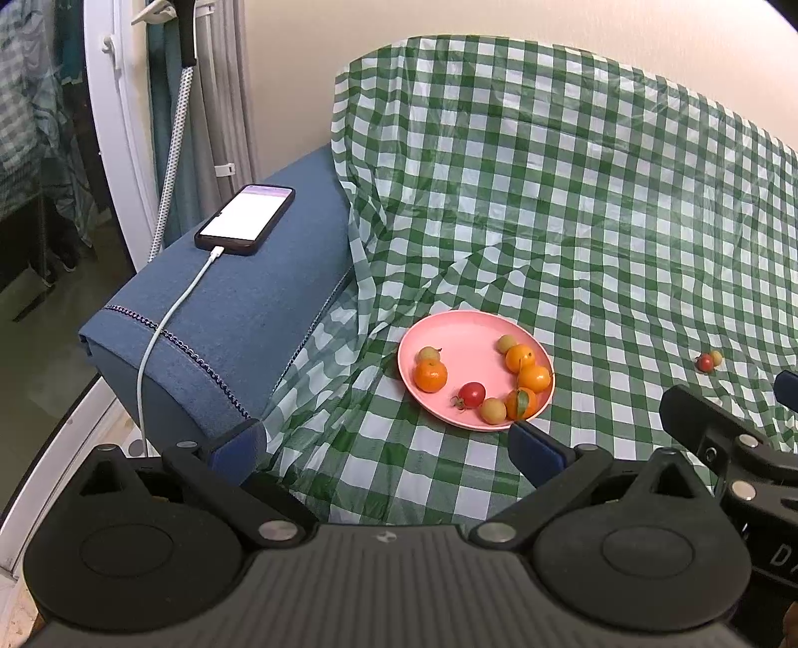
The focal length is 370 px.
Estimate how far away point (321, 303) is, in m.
0.496
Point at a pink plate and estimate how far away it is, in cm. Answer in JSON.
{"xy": [467, 336], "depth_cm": 50.7}
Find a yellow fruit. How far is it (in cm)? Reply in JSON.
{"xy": [519, 356], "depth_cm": 44.9}
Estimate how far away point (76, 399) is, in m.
0.783
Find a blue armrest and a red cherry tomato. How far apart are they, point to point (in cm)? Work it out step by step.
Blue armrest: pixel (228, 347), depth ≈ 31.0 cm
Red cherry tomato: pixel (469, 397), depth ≈ 40.8 cm
Difference in the image plane ≈ 24.1 cm
Depth difference = 40.8 - 31.0 = 9.8 cm
Distance = √(difference in the image plane² + depth difference²) = √(24.1² + 9.8²) = 26.0 cm
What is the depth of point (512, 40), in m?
0.563
